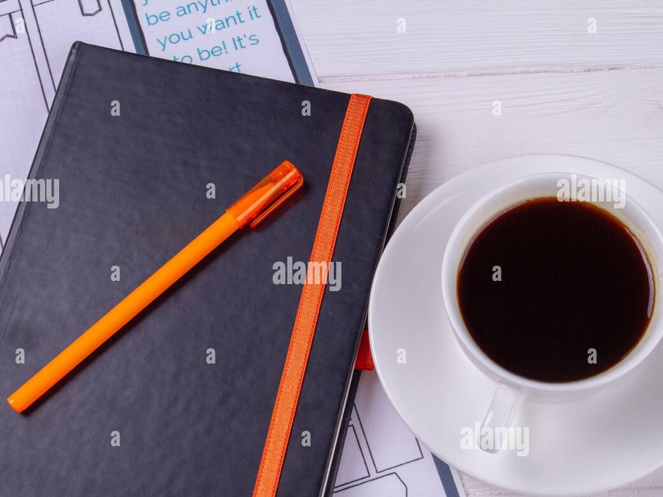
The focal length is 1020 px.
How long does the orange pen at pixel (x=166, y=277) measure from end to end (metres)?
0.148
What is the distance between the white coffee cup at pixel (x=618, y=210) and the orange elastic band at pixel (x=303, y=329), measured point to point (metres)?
0.128
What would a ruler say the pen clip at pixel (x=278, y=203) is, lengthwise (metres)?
0.029
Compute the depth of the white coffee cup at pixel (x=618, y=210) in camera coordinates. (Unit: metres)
0.363
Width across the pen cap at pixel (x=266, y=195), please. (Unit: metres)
0.013
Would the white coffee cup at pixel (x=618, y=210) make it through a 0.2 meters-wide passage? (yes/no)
yes
